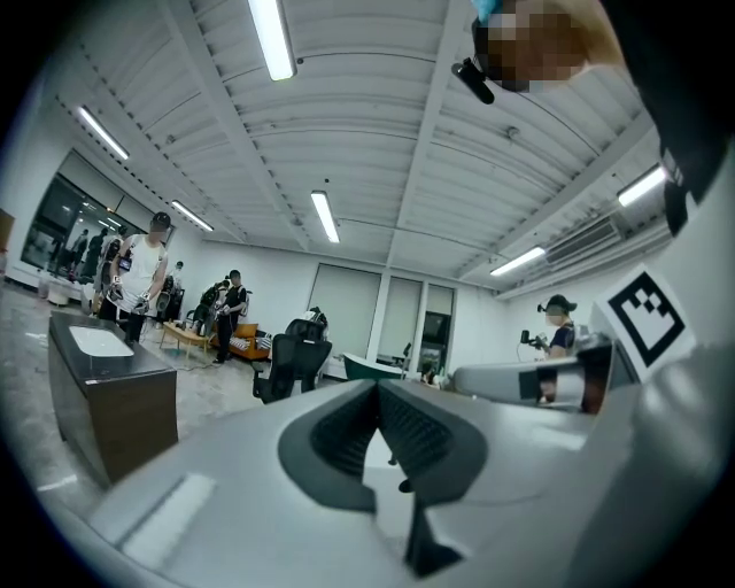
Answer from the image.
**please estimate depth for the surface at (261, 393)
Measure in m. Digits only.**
1.179

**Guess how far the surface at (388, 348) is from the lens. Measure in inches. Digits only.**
141.7

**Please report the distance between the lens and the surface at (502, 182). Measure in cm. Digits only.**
137.4

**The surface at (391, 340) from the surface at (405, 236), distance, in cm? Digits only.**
215.8

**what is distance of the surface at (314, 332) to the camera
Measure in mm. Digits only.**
1311

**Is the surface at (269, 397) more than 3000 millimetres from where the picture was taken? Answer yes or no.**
no

